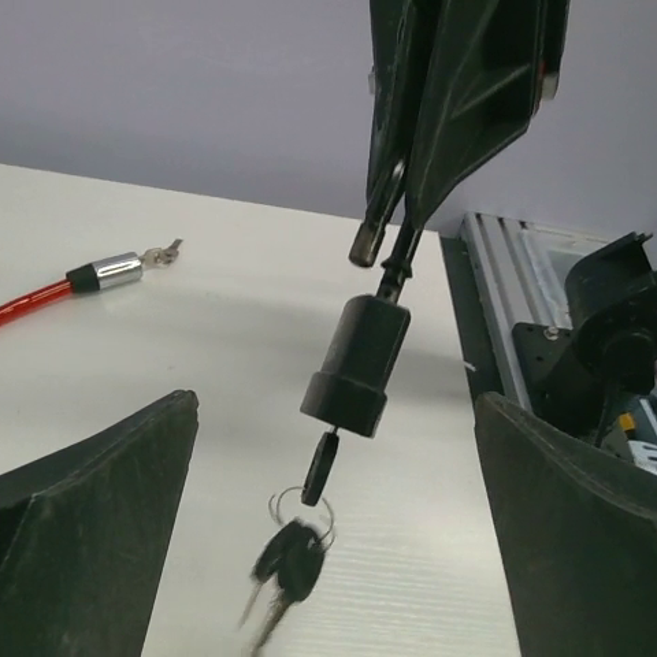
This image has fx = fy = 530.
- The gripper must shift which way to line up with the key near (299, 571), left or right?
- Left
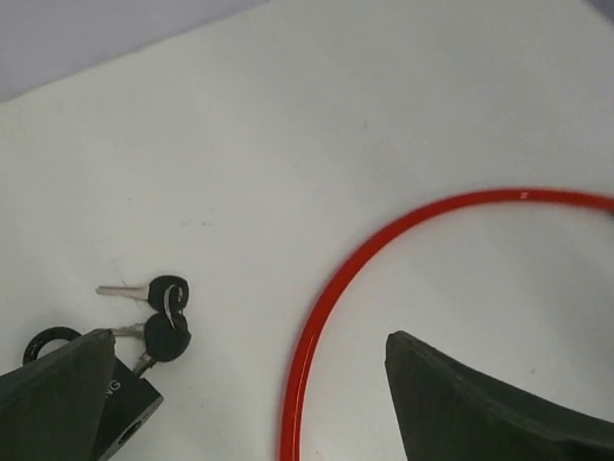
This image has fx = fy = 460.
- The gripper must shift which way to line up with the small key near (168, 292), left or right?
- Left
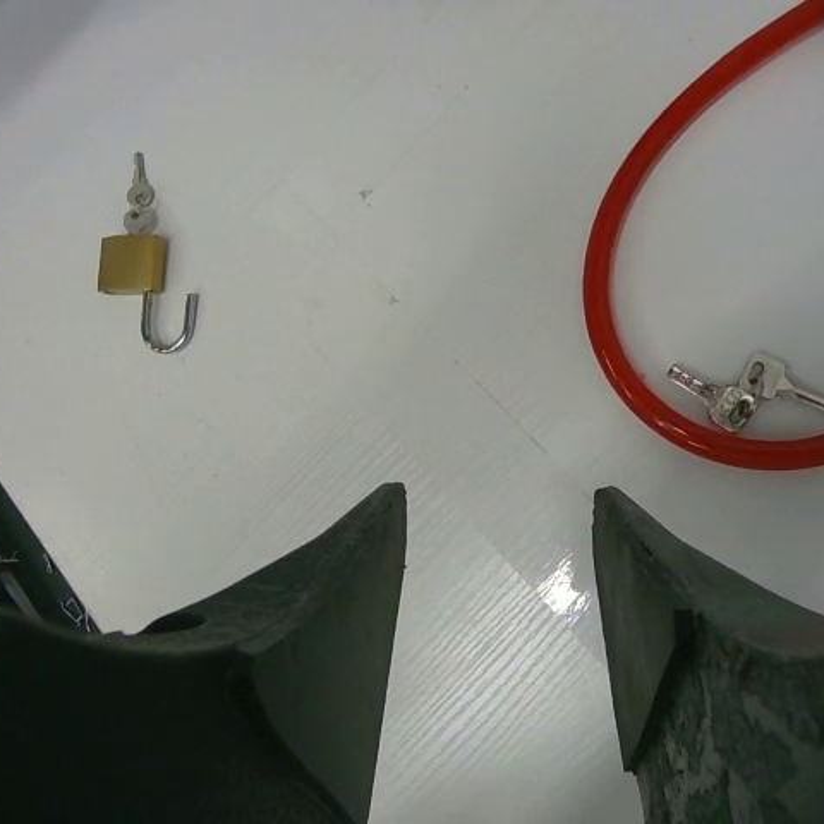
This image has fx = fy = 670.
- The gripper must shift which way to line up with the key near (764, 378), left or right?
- Right
